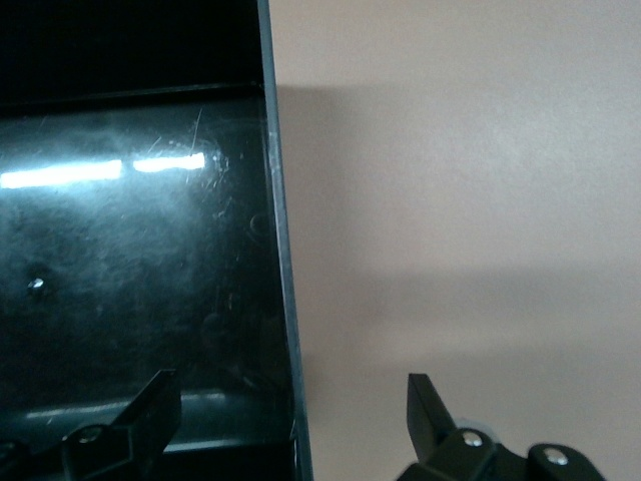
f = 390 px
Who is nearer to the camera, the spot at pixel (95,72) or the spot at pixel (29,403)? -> the spot at pixel (95,72)
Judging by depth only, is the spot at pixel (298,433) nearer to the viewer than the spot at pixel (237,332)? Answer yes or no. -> yes
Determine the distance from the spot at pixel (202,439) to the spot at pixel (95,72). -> 22.1 centimeters
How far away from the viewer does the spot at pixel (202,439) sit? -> 24.2 centimeters
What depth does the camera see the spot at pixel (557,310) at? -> 24.7 centimeters
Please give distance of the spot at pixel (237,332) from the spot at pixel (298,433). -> 10.9 centimeters
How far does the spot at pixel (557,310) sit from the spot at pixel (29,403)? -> 33.7 centimeters
